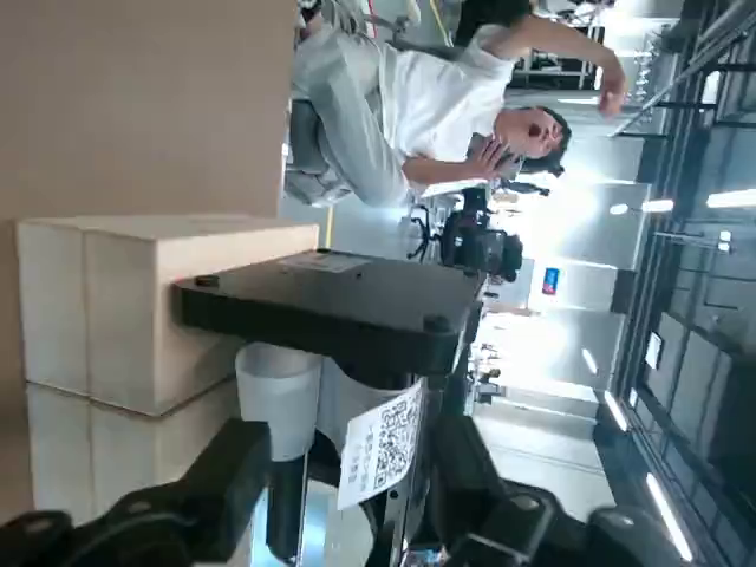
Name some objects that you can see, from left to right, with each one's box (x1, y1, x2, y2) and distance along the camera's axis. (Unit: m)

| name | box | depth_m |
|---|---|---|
| beige cardboard box | [18, 215, 318, 416] | 0.248 |
| beige cardboard box | [27, 380, 240, 524] | 0.269 |
| black rectangular device | [174, 249, 485, 376] | 0.226 |
| white QR code tag | [337, 380, 423, 510] | 0.211 |

